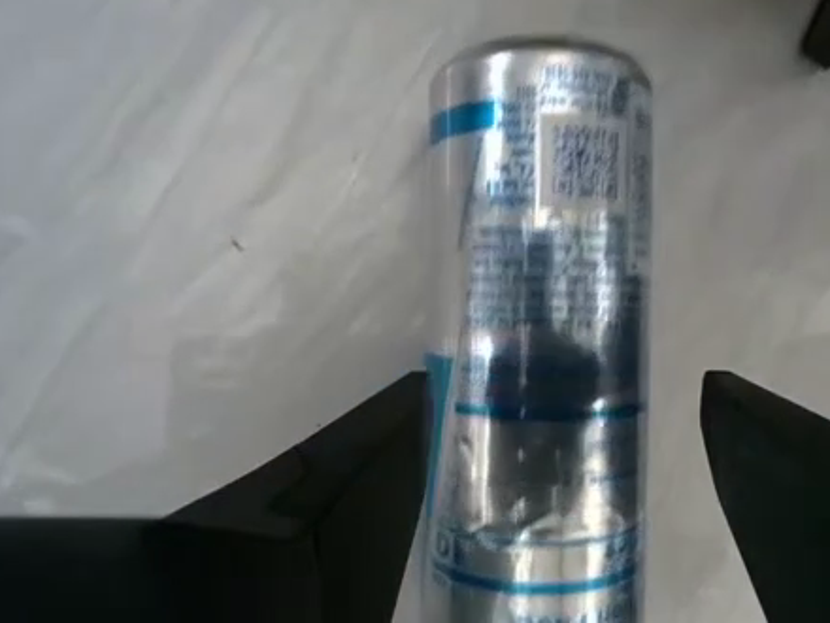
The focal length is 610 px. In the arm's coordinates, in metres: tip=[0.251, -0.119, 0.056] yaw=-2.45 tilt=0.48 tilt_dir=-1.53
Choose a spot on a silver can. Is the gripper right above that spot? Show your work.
Silver can: at (540, 303)
Where the gripper would land: (552, 392)
Error right in the picture: about -0.002 m
Error up in the picture: about 0.017 m
Picture right, in the arm's axes = (cos(yaw), sin(yaw)) = (cos(-2.45), sin(-2.45)) = (-0.770, -0.638)
Picture up, in the arm's axes = (-sin(yaw), cos(yaw)) = (0.638, -0.770)
Move = error right * picture right + error up * picture up = -0.002 * (-0.770, -0.638) + 0.017 * (0.638, -0.770) = (0.012, -0.012) m
New position = tip + move = (0.251, -0.119) + (0.012, -0.012) = (0.263, -0.131) m
Length of the move = sqrt(0.012^2 + (-0.012)^2) = 0.017 m
Lined up (within 0.02 m)? 0.017 < 0.02, so yes
